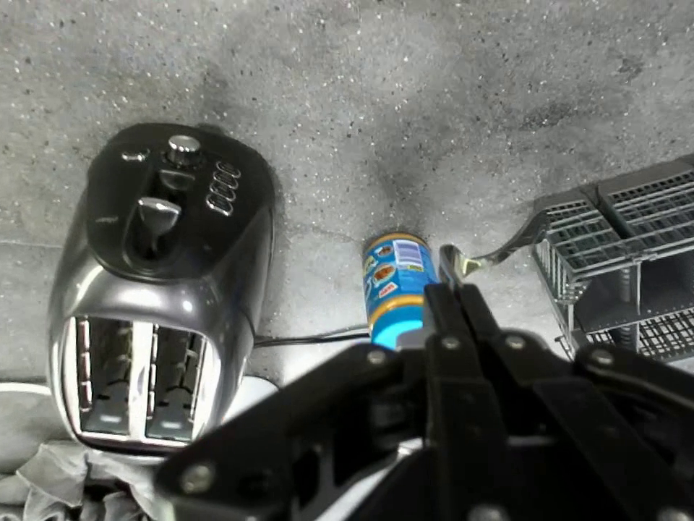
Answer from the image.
(1) Does the spot at pixel x=472, y=338 or the spot at pixel x=270, y=244 sit farther from the camera? Reply in plain English.
Solution: The farther one is the spot at pixel x=270, y=244.
(2) Of the two, the spot at pixel x=251, y=390 and the spot at pixel x=554, y=266, which is closest to the camera? Reply in plain English.
Solution: Pretty sure it's the spot at pixel x=554, y=266.
(3) What's the camera depth reading for the spot at pixel x=153, y=449? Reply in plain English.
Solution: 45.4 centimetres or so.
(4) Is the spot at pixel x=362, y=306 more than 36 centimetres from where the picture was taken? (yes/no)
Solution: Yes
(5) Please report the distance between the lens and the spot at pixel x=337, y=411. Reply in plain English.
Solution: Its depth is about 10.4 centimetres.
(6) How far off is the spot at pixel x=270, y=244 from the spot at pixel x=153, y=449? Reply in plain English.
Solution: roughly 20.6 centimetres
